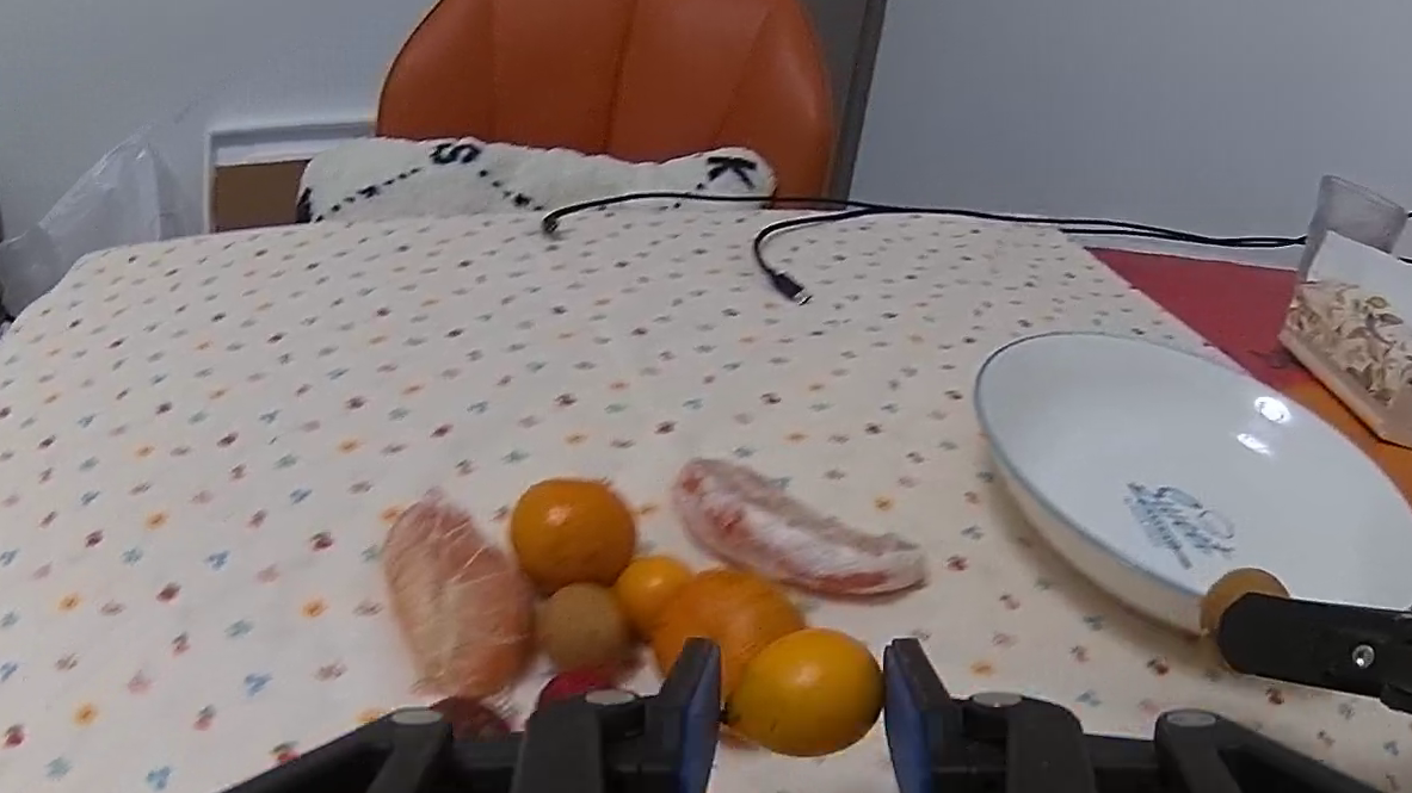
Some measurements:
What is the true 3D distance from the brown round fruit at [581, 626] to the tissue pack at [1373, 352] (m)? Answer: approx. 0.507 metres
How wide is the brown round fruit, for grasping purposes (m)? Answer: approx. 0.025 metres
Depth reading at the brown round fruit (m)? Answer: approx. 0.225 metres
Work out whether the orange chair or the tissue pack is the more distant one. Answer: the orange chair
